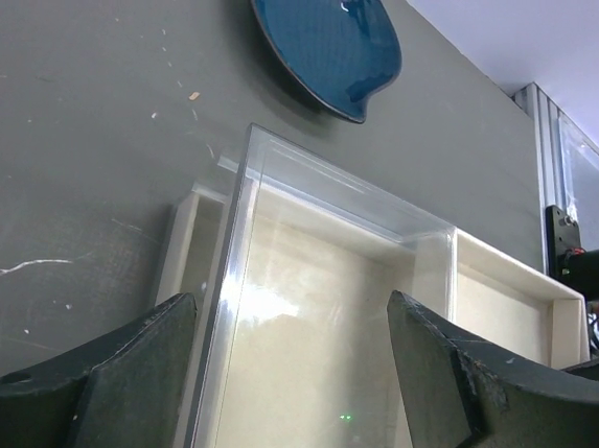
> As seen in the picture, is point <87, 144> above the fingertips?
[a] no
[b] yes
[b] yes
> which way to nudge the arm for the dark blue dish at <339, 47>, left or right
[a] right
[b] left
[a] right
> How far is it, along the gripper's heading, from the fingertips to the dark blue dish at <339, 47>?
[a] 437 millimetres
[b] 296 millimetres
[b] 296 millimetres
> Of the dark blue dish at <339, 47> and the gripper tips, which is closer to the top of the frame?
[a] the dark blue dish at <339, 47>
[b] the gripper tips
[a] the dark blue dish at <339, 47>
